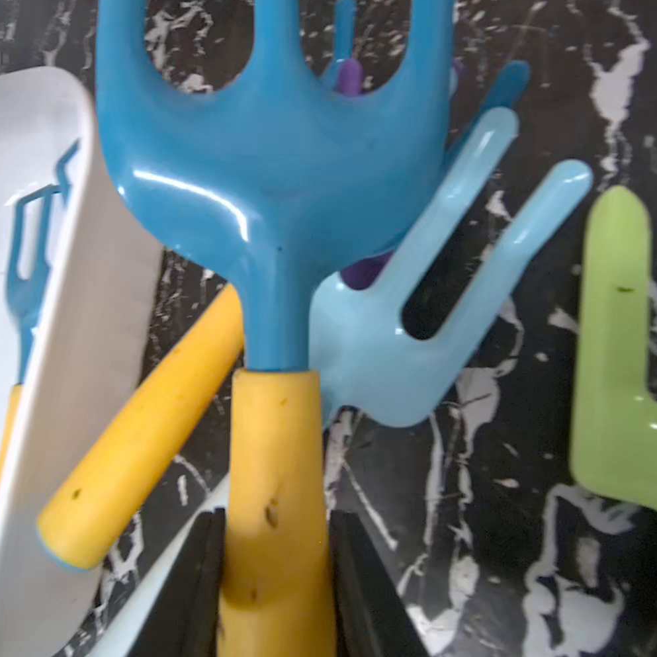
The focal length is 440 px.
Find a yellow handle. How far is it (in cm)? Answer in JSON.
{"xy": [85, 517], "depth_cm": 14.0}
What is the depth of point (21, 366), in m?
0.249
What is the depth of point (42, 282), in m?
0.260
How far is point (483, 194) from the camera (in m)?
0.166
